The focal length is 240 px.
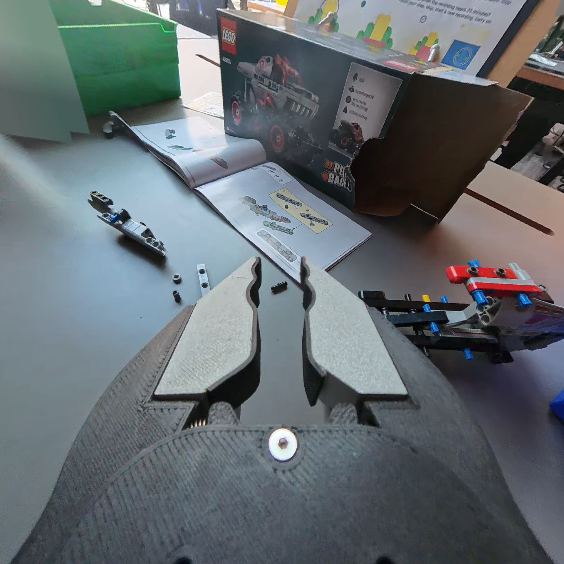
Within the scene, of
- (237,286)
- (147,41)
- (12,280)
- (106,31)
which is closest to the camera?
(237,286)

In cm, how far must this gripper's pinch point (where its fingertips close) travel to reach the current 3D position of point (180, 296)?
10.9

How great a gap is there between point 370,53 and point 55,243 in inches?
14.39

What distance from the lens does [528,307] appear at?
133 millimetres

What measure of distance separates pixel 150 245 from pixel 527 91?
5.809 ft

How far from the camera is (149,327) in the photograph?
0.190 metres

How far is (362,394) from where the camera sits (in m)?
0.063

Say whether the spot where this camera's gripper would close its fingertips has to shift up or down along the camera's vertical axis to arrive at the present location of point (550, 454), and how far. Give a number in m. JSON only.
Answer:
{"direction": "down", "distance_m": 0.137}

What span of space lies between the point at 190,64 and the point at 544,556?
34.43 inches

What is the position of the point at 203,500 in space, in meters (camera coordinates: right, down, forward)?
(-0.014, 0.039, 0.042)

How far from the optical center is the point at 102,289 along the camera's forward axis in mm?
205

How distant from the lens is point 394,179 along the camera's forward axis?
0.308m

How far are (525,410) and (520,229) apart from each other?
275mm

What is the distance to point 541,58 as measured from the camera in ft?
3.843

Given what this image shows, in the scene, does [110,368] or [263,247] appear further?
[263,247]

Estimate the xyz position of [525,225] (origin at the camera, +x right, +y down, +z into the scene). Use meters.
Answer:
(0.353, -0.082, 0.343)

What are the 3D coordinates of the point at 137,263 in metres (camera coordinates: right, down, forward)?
(-0.137, -0.018, 0.225)

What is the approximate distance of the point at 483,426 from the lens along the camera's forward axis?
175 mm

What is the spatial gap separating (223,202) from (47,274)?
7.08 inches

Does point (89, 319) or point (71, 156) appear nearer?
point (89, 319)

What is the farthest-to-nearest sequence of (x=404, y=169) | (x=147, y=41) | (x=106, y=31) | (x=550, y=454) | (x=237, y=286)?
(x=147, y=41)
(x=106, y=31)
(x=404, y=169)
(x=550, y=454)
(x=237, y=286)

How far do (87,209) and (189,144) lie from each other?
0.169m

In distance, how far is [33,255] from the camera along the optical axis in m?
0.216

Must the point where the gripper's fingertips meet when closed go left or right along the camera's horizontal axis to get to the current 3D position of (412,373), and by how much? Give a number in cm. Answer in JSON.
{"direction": "right", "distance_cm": 3.9}

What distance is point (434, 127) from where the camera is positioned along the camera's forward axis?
0.246 meters

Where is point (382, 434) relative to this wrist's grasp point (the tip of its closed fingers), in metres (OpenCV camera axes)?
(0.022, 0.047, -0.101)

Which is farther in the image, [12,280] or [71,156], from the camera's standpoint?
[71,156]
